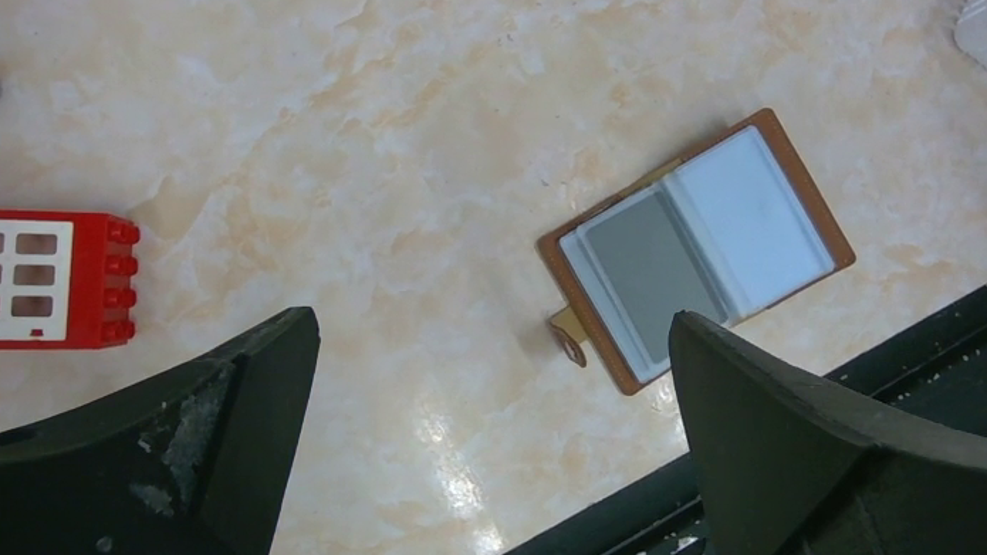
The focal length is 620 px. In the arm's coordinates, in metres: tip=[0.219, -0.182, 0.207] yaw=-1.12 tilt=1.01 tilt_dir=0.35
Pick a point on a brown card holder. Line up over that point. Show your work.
Brown card holder: pixel (577, 325)
Going straight down, the gripper lands at: (428, 329)
Offset right in the picture: about 0.084 m
Offset up in the picture: about 0.002 m
Picture right, in the arm's axes = (cos(yaw), sin(yaw)) = (cos(-1.12), sin(-1.12)) = (0.436, -0.900)
Picture up, in the arm's axes = (-sin(yaw), cos(yaw)) = (0.900, 0.436)
Move = offset right * picture right + offset up * picture up = 0.084 * (0.436, -0.900) + 0.002 * (0.900, 0.436) = (0.038, -0.075) m
Goal = tip + move = (0.219, -0.182) + (0.038, -0.075) = (0.257, -0.257) m
Distance to move = sqrt(0.038^2 + (-0.075)^2) = 0.084 m
Lined up already (within 0.02 m)? 0.084 >= 0.02, so no
